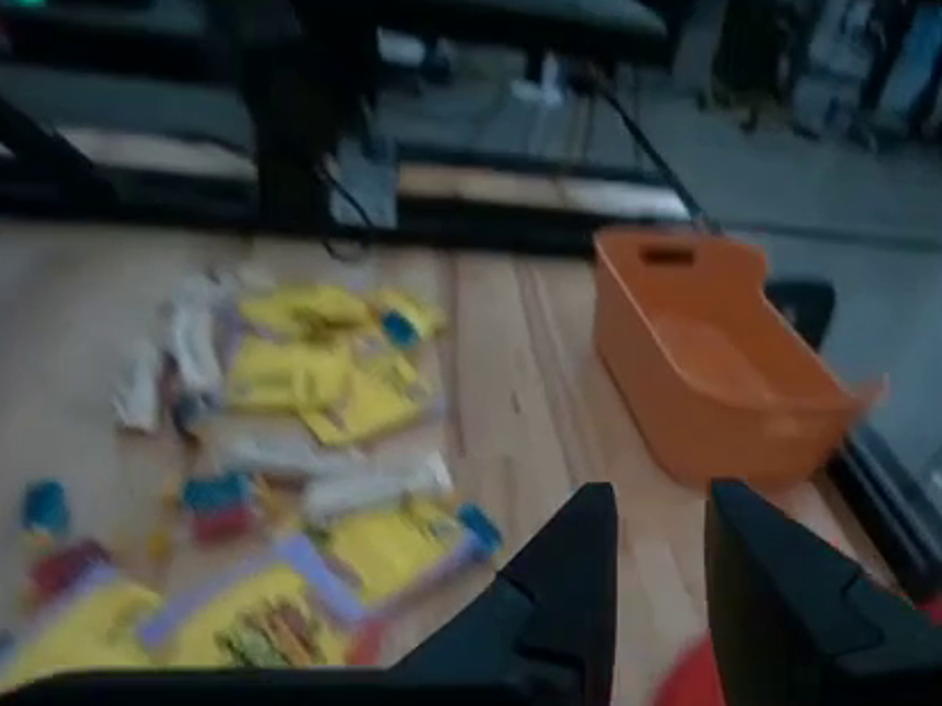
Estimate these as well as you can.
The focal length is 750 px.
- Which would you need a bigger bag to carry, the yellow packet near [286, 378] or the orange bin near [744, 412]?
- the orange bin
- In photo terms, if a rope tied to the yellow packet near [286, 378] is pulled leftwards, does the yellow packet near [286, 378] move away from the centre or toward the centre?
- away from the centre
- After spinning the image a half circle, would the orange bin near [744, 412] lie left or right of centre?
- left
